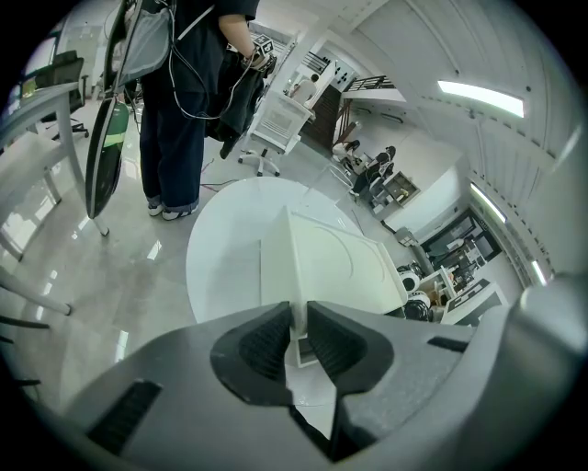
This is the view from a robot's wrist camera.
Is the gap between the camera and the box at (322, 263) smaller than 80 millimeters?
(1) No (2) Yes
1
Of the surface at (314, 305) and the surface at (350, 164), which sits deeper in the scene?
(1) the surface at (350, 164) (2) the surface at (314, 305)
1
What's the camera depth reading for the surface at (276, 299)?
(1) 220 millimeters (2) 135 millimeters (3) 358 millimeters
2
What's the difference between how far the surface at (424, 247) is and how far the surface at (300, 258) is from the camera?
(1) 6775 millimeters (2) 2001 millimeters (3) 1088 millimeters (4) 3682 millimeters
4
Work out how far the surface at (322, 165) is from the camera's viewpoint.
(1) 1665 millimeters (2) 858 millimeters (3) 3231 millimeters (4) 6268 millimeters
3
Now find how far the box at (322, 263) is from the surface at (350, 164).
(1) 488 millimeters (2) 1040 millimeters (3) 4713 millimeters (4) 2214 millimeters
3
